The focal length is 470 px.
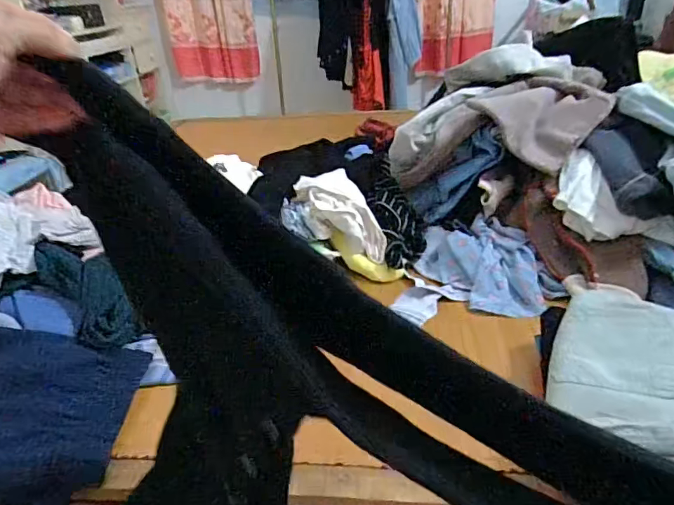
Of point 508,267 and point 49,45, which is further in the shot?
point 508,267

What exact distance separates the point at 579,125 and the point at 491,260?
29.2 cm

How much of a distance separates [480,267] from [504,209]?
146mm

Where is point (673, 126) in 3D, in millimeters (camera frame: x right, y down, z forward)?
(578, -216, 799)

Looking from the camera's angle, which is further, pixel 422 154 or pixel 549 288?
pixel 422 154

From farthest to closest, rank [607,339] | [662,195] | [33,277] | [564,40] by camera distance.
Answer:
1. [564,40]
2. [662,195]
3. [33,277]
4. [607,339]

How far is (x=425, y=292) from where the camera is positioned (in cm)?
82.7

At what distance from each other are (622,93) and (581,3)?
5.892 ft

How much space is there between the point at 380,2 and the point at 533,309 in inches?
92.15

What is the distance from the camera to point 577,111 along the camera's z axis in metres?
0.852

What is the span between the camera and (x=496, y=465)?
278 mm

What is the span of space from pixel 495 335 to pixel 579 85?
0.519 metres

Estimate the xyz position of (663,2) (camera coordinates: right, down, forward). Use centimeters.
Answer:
(154.1, -117.8, 219.8)

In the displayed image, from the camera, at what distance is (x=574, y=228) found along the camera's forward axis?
81.3 centimetres

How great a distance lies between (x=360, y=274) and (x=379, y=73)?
7.157 ft

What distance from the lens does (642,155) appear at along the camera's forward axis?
888 mm

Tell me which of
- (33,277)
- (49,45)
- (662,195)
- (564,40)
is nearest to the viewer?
(49,45)

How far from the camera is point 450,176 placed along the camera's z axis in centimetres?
95.4

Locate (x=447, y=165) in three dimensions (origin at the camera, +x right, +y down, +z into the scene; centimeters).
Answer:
(22.5, -17.9, 95.4)

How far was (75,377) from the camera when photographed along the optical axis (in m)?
0.650

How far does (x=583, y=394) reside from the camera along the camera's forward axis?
0.499 m

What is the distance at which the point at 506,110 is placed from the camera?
88.2 centimetres

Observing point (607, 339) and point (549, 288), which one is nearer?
point (607, 339)
